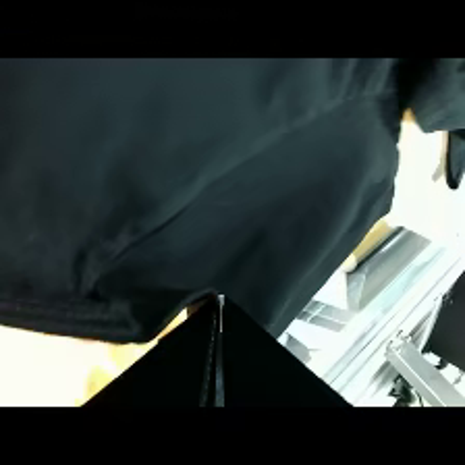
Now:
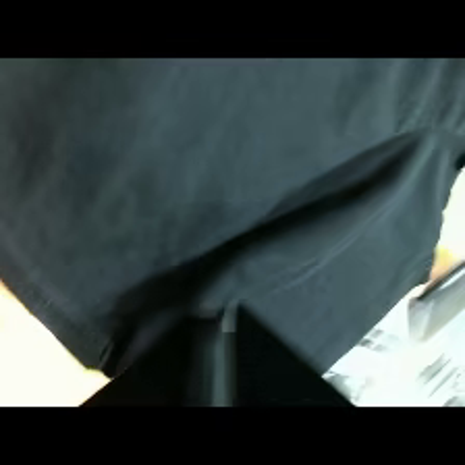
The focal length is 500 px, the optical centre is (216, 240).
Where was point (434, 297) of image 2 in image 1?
[368, 266]
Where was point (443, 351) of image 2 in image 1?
[377, 319]
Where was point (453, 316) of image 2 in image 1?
[386, 285]
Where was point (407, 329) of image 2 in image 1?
[346, 299]
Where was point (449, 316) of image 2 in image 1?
[382, 285]
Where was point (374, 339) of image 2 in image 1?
[311, 311]
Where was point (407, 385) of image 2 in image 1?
[344, 353]
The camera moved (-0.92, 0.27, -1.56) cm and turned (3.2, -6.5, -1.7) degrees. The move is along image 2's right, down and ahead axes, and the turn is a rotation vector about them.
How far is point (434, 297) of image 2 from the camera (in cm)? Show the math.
In image 1: (368, 266)
Lens distortion: small
Corrected for the turn = (368, 266) rotated by (-3.2, 6.5, 1.7) degrees = (432, 301)
Disparity in y = 301 - 297 = 4 px, too small to triangulate
Depth by eye ≈ 45.8 cm
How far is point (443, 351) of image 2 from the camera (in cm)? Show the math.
In image 1: (377, 319)
Lens distortion: small
Corrected for the turn = (377, 319) rotated by (-3.2, 6.5, 1.7) degrees = (441, 358)
Disparity in y = 358 - 351 = 7 px, too small to triangulate
Depth by eye ≈ 49.9 cm
